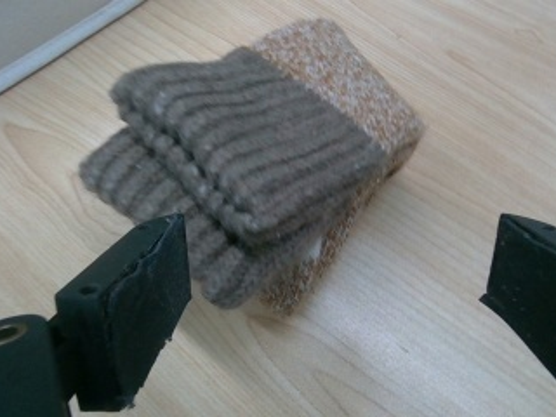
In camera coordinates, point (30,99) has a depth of 239 millimetres.
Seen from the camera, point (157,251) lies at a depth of 79 millimetres.
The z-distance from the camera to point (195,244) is 124 millimetres.
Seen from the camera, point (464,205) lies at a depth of 207 millimetres.
